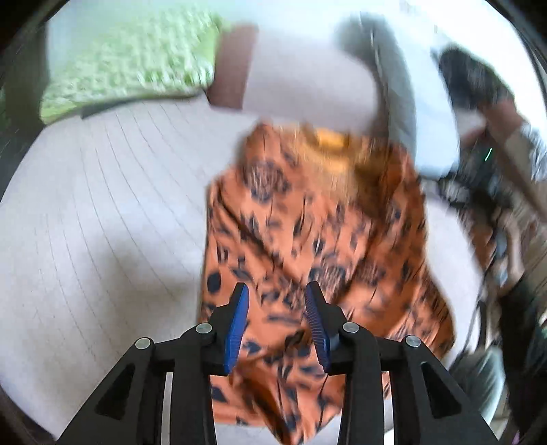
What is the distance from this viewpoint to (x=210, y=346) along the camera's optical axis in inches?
2.77

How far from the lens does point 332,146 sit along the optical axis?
1.429 feet

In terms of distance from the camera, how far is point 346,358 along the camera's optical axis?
0.212 feet

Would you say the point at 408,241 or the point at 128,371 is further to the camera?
the point at 408,241

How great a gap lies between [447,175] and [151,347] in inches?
32.07

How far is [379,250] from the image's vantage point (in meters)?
0.333

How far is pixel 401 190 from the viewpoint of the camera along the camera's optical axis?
0.358 metres

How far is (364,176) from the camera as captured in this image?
0.425 meters

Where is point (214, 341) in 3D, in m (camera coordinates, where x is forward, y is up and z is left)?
(0.073, -0.045, 0.023)

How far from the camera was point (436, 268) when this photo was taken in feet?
1.307

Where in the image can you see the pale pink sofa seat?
(102, 212)

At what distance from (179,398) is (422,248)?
1.291 feet

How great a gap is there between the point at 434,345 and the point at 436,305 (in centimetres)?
8.0

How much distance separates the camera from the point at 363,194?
40.8cm

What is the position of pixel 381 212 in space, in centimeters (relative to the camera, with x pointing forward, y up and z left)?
(37.7, 3.2, -21.3)

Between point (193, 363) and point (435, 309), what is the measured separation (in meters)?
0.415
